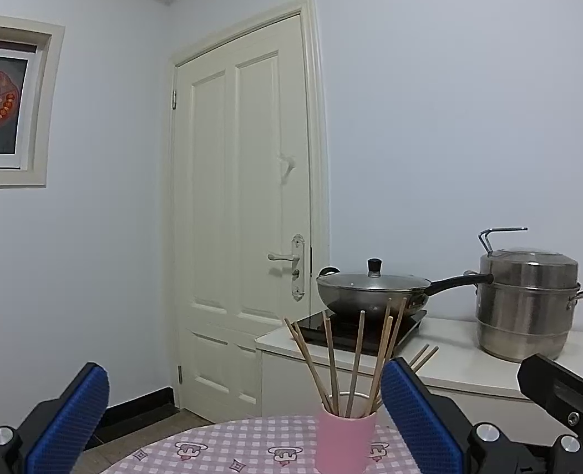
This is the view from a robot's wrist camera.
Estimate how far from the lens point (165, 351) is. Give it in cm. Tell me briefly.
The camera is separated from point (165, 351) by 180.6 cm.
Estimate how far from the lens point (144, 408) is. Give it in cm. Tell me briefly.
Looking through the camera, point (144, 408) is about 163.5 cm away.
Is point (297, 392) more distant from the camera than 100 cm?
No.
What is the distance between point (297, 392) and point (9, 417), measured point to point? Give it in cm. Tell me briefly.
Straight-line distance, point (297, 392) to point (9, 417): 137.9 cm.
